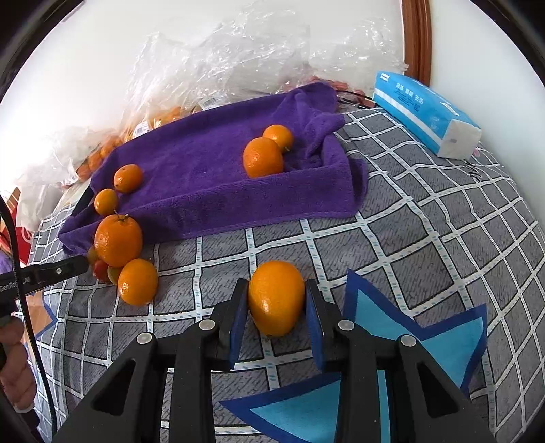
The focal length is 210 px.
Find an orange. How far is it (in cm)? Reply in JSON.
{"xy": [277, 285], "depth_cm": 10.3}
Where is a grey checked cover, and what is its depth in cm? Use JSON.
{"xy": [447, 237], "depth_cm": 12.0}
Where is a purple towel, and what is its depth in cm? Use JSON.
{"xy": [184, 207], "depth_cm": 14.5}
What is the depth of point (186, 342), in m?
0.065
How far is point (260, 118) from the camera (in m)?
0.266
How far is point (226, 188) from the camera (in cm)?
14.0
